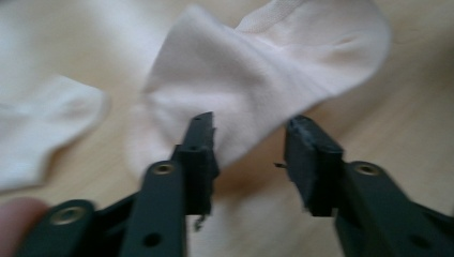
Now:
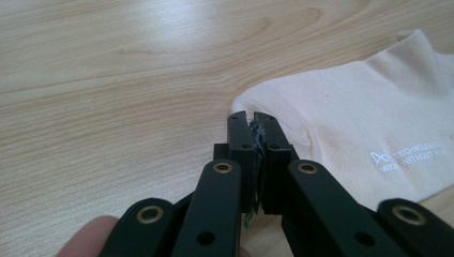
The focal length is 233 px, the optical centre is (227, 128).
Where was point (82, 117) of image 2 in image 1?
[14, 100]
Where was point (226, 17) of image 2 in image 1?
[97, 33]
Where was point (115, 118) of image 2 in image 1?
[30, 96]
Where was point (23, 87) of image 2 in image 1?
out of view
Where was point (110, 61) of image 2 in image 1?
[30, 74]
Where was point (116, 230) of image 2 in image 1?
on the gripper
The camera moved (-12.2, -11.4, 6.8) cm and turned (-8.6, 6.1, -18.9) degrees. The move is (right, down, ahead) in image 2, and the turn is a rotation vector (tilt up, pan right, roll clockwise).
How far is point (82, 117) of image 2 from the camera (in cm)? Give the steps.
Same point in image 1: (14, 100)
Lens distortion: small
Corrected for the turn = (14, 100) rotated by (8.6, -6.1, 18.9) degrees = (-20, -26)
Shift in y = -26 - 117 = -143 px
Pixels from centre = -26 - 128 = -154 px
Depth = (focal length * move down - pixels from centre * move ahead) / shift = (233 * (-11.4) - (-154) * 6.8) / (-143) = (-2656.2 - (-1047.2)) / (-143) = -1609 / (-143) = 11.3 cm
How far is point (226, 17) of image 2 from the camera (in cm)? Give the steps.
Same point in image 1: (97, 33)
Lens distortion: small
Corrected for the turn = (97, 33) rotated by (8.6, -6.1, 18.9) degrees = (100, -67)
Shift in x = 100 - 226 = -126 px
Pixels from centre = 100 - 227 = -127 px
Depth = (focal length * move right - pixels from centre * move ahead) / shift = (233 * (-12.2) - (-127) * 6.8) / (-126) = (-2842.6 - (-863.6)) / (-126) = -1979 / (-126) = 15.7 cm
